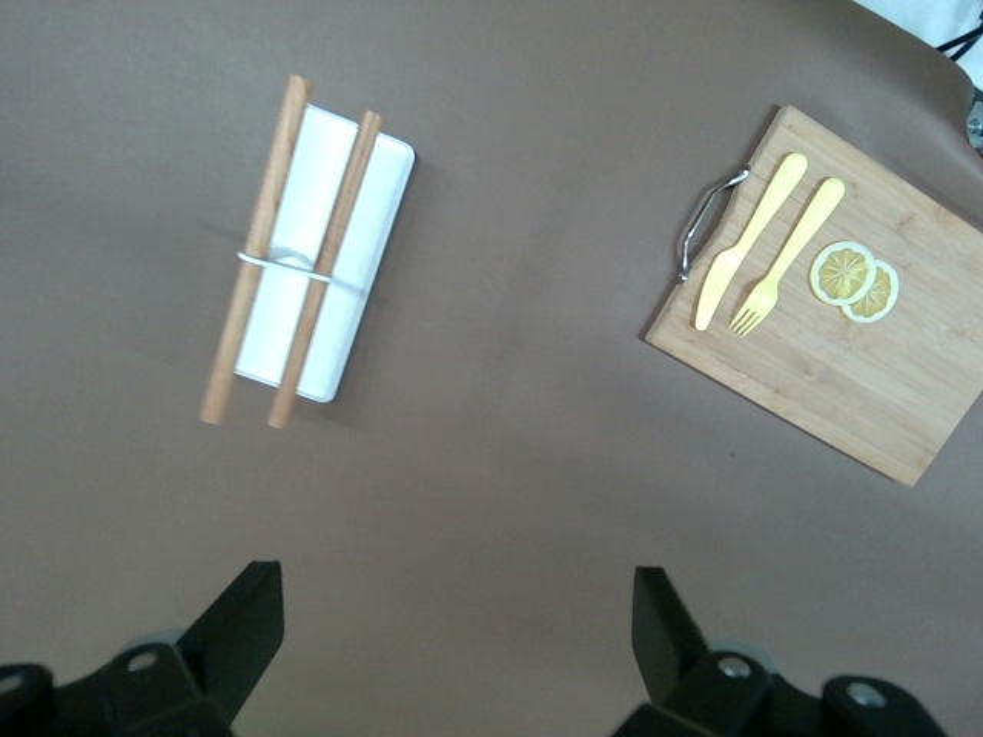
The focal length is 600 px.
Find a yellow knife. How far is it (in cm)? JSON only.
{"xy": [793, 165], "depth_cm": 52.5}
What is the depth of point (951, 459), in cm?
62.2
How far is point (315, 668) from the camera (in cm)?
61.6
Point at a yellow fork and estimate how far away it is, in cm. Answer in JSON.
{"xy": [762, 298], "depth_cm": 54.6}
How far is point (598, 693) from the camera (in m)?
0.651
